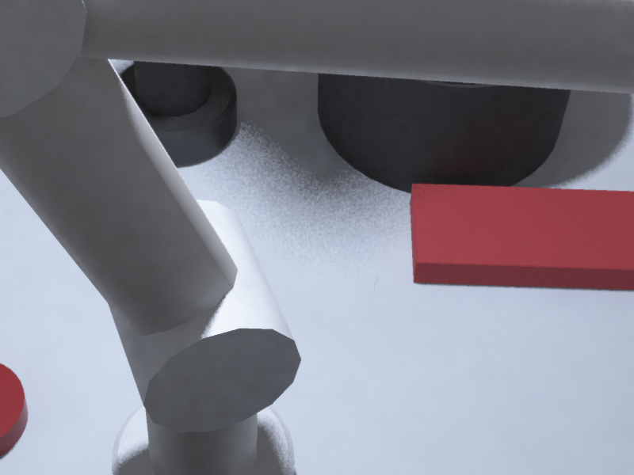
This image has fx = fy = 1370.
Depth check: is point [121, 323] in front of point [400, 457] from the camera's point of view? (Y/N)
Y
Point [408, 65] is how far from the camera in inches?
22.5 inches
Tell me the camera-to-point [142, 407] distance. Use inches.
33.6 inches
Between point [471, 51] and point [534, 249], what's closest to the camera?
Point [471, 51]
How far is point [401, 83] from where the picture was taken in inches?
37.5 inches
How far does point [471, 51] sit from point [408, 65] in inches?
1.1 inches
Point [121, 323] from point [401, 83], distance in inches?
12.8 inches
